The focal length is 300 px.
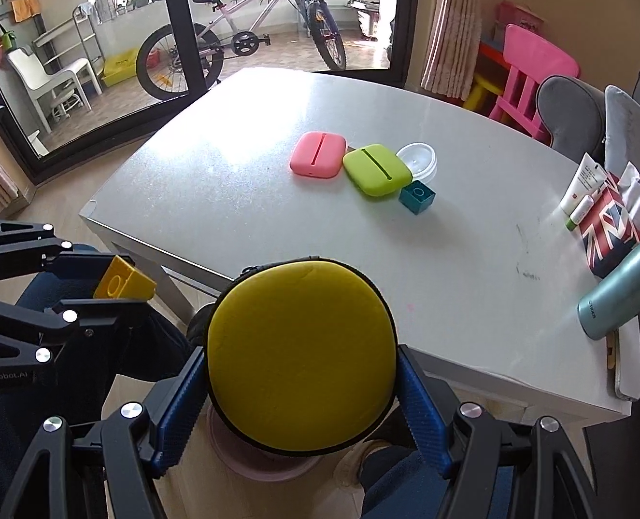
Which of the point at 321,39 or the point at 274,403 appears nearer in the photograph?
the point at 274,403

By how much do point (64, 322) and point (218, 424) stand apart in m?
0.437

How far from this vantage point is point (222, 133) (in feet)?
1.479

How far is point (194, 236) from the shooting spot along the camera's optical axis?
0.329 metres

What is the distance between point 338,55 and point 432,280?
1850 millimetres

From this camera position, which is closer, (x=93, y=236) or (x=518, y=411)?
(x=518, y=411)

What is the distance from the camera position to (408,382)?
9.3 centimetres

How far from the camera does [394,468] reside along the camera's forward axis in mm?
216

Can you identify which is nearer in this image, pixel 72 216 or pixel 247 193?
pixel 247 193

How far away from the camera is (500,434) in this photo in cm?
5.9

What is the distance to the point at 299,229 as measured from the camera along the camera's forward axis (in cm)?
33.4

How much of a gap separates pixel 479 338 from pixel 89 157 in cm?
181.3

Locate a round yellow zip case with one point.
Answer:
(301,352)

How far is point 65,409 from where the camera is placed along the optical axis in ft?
0.552

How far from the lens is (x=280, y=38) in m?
2.140

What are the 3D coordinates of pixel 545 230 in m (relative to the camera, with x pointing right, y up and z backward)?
(0.337, 0.048, -0.348)

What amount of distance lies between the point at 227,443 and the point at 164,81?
5.781 ft

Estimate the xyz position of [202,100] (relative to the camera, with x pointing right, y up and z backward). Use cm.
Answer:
(-24.4, 34.5, -53.4)
